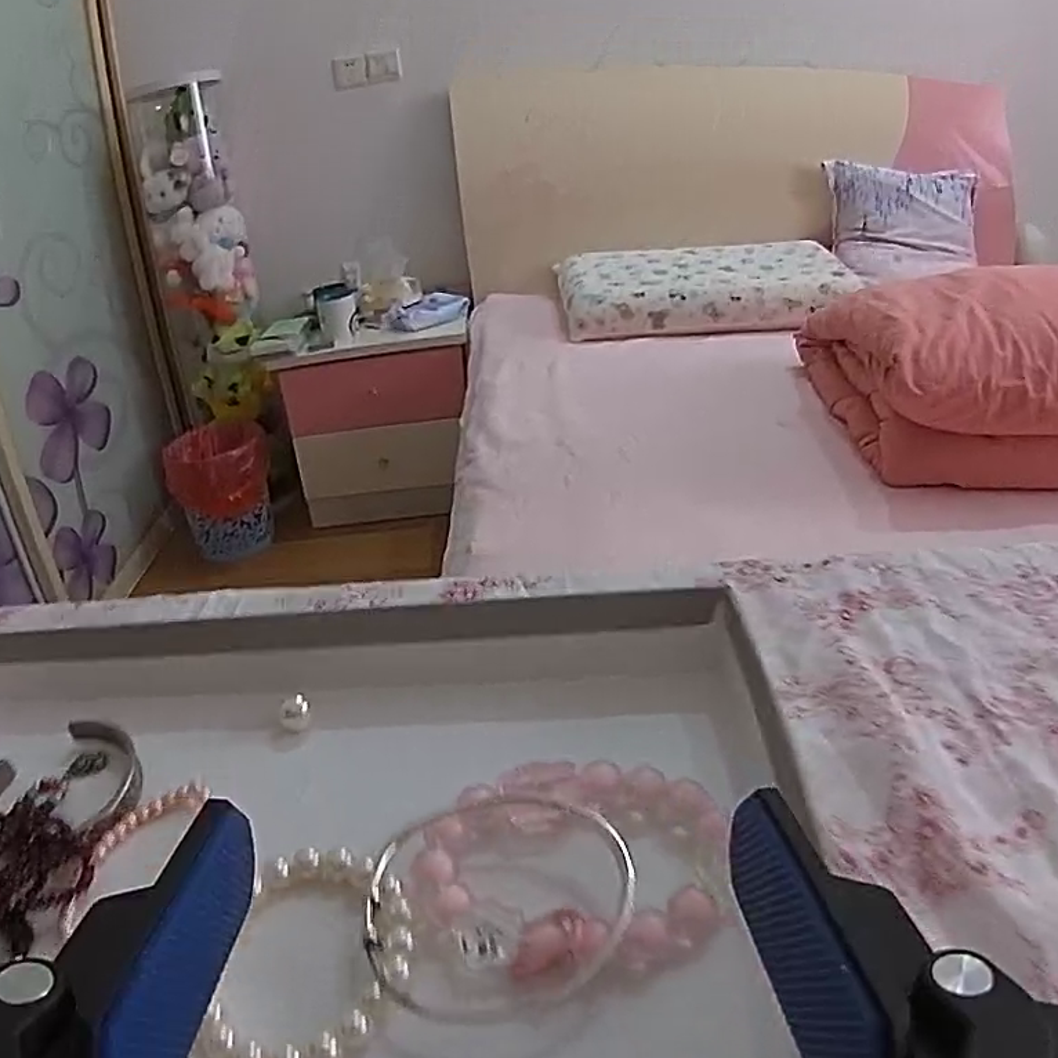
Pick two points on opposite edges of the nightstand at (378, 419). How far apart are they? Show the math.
Physical size ≈ 45.3 cm
Edges: (365, 331), (394, 518)
Size in pixels = √((394 − 365)² + (518 − 331)²) = 189 px
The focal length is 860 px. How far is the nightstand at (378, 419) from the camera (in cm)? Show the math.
Distance from the camera = focal length × physical size / size in pixels = 860 × 45.3 / 189 = 206.1 cm
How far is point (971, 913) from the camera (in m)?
0.190
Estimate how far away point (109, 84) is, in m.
1.791
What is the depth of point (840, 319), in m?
1.198
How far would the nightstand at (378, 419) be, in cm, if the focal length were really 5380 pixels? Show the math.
Distance from the camera = focal length × physical size / size in pixels = 5380 × 45.3 / 189 = 1289.5 cm
